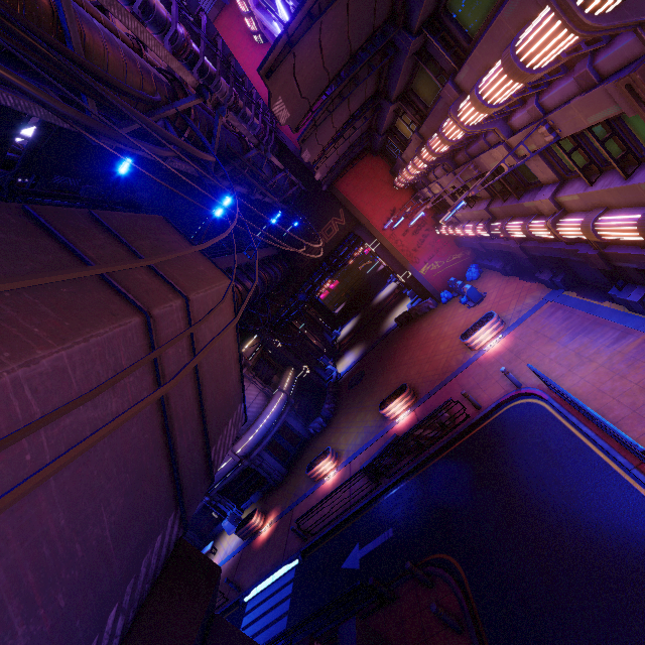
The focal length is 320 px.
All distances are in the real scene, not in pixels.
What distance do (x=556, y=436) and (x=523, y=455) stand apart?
121 cm

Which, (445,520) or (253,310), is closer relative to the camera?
(445,520)

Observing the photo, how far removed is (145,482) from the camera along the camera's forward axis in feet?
18.7

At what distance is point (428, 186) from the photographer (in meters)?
19.4

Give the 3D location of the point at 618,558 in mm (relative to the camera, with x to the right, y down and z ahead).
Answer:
(6714, 5364, 7320)

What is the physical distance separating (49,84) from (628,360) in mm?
15925

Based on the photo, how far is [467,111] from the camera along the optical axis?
29.7 feet

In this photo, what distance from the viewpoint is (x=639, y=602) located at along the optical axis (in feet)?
21.7

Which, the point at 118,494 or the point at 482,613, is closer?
the point at 118,494

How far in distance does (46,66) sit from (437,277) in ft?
82.6

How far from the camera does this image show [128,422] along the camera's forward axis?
525 cm

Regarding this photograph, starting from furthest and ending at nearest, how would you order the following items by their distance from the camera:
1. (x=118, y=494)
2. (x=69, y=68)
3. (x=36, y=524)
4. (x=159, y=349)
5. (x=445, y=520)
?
1. (x=445, y=520)
2. (x=118, y=494)
3. (x=36, y=524)
4. (x=69, y=68)
5. (x=159, y=349)

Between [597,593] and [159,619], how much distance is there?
9125 millimetres

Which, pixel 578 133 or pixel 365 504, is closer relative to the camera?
pixel 578 133

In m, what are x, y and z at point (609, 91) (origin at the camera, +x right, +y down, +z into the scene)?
(5.21, -4.21, 5.86)

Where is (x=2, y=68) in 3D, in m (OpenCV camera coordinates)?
(-2.72, -2.16, 2.74)

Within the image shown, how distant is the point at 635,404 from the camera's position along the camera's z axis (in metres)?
9.21

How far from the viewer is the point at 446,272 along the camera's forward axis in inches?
1006

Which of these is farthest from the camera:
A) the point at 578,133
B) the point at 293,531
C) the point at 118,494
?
the point at 293,531

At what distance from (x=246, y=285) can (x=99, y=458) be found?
39.3 ft

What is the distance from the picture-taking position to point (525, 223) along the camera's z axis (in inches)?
468

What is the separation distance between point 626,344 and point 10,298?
1565 centimetres

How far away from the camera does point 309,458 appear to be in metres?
23.8
